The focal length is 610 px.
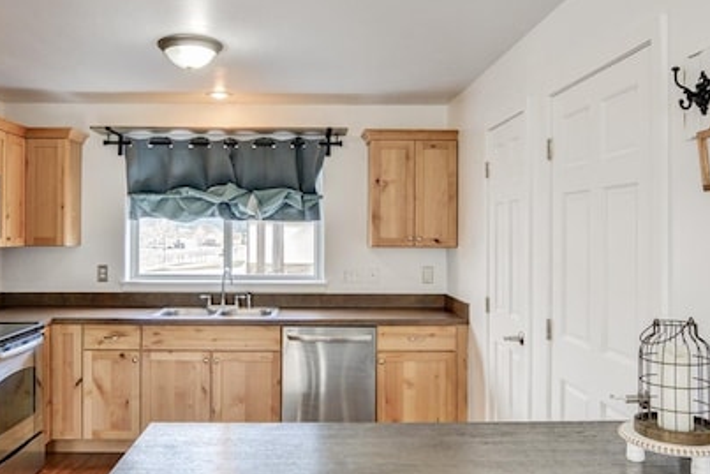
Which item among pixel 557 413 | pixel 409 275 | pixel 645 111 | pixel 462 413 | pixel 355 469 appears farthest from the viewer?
pixel 409 275

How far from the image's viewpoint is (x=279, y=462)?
1455 millimetres

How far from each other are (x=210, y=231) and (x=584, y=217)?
2.93m

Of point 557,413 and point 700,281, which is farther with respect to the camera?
point 557,413

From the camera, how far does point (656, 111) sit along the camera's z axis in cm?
182

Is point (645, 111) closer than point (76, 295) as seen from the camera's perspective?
Yes

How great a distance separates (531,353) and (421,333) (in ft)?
3.79

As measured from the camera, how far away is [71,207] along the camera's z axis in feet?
13.7

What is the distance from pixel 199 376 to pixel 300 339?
0.67 metres

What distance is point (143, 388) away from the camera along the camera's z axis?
3.78 m

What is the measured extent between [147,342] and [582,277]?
2.67 meters

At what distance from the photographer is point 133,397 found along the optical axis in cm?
377

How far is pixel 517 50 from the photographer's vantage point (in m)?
3.01

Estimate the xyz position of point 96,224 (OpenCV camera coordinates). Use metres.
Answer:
(-1.87, -0.09, 4.40)

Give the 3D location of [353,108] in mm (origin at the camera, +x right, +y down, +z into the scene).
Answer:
(-14, -916, 4447)

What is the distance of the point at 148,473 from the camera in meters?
1.37

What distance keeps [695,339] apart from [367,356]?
2389 millimetres

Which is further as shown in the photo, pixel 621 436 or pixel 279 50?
pixel 279 50

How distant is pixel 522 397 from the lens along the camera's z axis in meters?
2.84

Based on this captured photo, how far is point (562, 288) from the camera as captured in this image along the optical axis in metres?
2.46

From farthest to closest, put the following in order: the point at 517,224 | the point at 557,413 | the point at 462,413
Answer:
the point at 462,413, the point at 517,224, the point at 557,413

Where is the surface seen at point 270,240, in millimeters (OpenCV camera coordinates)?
(-629, 31, 4538)

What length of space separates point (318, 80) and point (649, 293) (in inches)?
96.0
